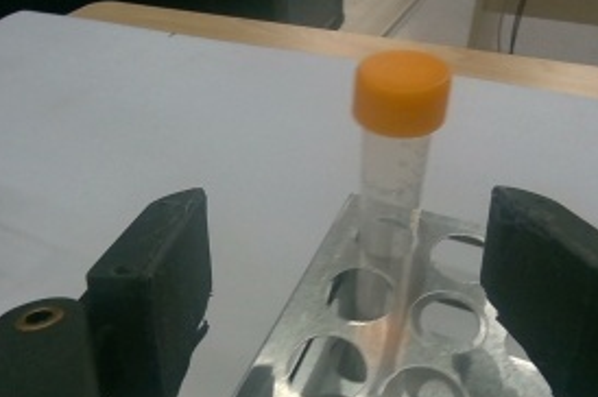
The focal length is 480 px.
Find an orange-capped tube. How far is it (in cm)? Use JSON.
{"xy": [402, 77], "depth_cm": 10.0}
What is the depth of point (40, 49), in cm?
43.5
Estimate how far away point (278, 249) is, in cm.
24.1
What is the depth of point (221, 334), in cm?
20.5
